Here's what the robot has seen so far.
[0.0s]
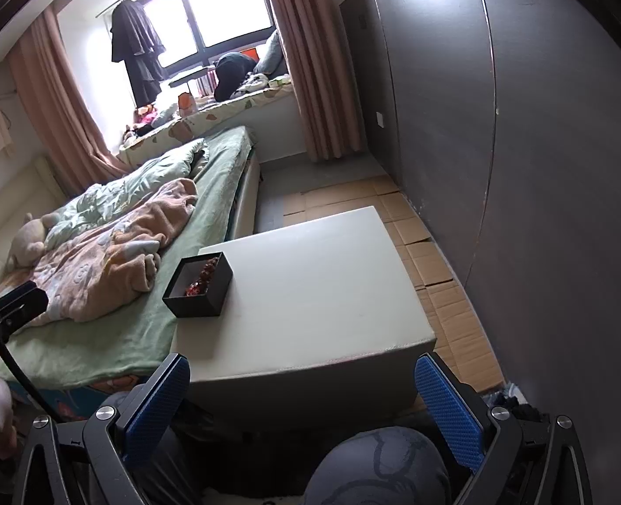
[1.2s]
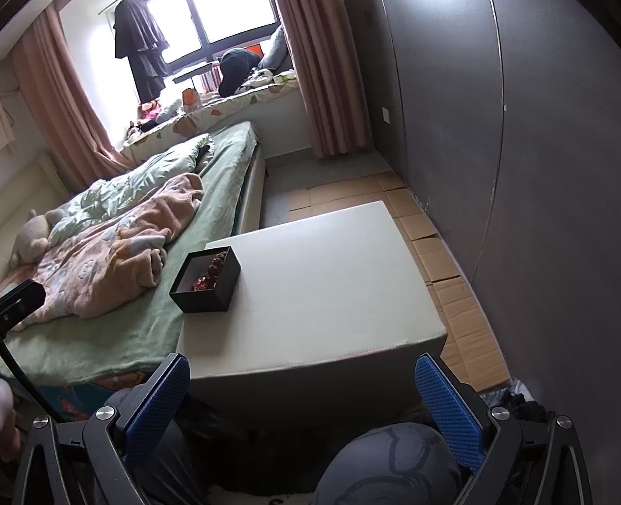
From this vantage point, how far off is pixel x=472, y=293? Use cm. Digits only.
85.4
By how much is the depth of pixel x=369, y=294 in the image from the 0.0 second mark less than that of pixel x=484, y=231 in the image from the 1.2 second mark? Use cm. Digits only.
28.9
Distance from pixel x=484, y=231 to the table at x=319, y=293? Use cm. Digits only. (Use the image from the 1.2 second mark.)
60.8
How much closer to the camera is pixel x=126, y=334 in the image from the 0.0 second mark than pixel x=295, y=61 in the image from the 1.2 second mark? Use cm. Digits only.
92.8
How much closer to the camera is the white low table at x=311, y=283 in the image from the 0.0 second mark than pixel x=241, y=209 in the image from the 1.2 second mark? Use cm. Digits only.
62.4
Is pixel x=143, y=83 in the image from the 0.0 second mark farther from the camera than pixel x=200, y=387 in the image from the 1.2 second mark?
yes
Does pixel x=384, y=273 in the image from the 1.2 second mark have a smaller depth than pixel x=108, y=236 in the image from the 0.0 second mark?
yes
